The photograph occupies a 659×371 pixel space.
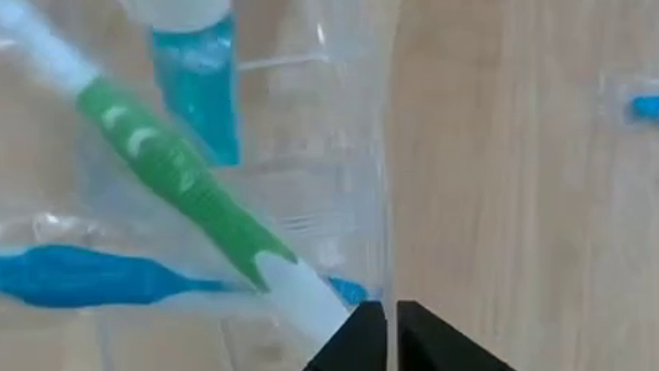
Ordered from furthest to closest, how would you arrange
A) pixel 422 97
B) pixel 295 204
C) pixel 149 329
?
pixel 422 97 → pixel 295 204 → pixel 149 329

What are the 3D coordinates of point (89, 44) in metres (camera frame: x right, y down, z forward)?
(-0.092, -0.053, 0.204)

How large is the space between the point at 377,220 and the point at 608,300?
3.98 inches

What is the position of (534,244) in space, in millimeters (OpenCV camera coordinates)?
(83, 24, 209)

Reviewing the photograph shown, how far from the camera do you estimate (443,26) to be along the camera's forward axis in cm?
23.2

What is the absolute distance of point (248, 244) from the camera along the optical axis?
0.620ft

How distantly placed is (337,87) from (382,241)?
0.213ft

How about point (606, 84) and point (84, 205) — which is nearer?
point (84, 205)

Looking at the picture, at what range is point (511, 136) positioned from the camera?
0.727ft

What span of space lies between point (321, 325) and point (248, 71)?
103 mm

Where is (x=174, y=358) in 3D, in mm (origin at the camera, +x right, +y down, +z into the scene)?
(-53, 60, 176)

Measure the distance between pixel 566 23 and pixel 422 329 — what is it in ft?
0.675

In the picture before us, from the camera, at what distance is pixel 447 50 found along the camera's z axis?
0.750 ft

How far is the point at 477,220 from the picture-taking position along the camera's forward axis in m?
0.208

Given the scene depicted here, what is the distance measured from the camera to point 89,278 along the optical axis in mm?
180

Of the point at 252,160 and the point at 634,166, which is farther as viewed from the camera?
the point at 634,166

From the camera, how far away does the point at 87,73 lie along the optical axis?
201mm

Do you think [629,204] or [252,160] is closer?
[252,160]

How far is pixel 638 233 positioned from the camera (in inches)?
8.58

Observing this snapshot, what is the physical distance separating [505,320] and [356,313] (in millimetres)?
122

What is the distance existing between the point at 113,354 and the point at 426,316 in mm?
125

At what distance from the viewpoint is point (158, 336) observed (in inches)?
6.99

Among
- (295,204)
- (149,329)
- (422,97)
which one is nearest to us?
(149,329)
